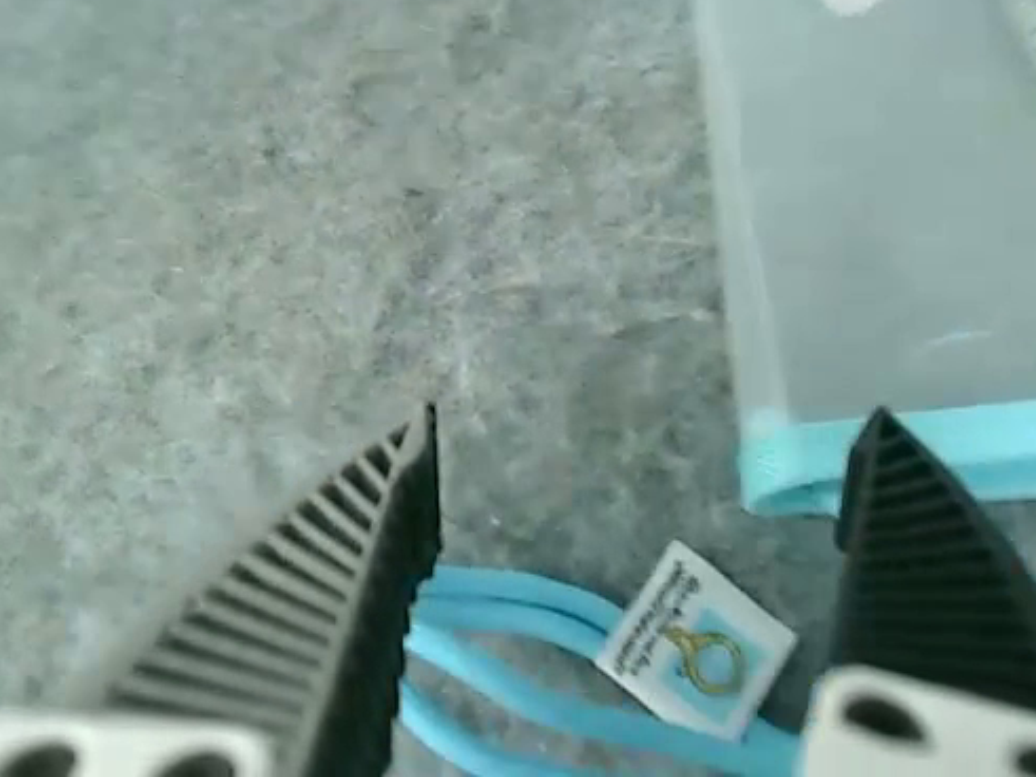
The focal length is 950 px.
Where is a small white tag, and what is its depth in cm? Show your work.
Pixel: (695, 649)
Endpoints: (656, 715), (737, 591)
Size in the image = √((737 - 656)² + (715 - 591)²) = 148 px
Actual size ≈ 2.6 cm
Distance = focal length × actual size / size in the image = 950 × 2.6 / 148 = 16.7 cm
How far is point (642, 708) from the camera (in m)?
0.173
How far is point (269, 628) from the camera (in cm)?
8.7
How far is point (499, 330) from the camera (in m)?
0.207
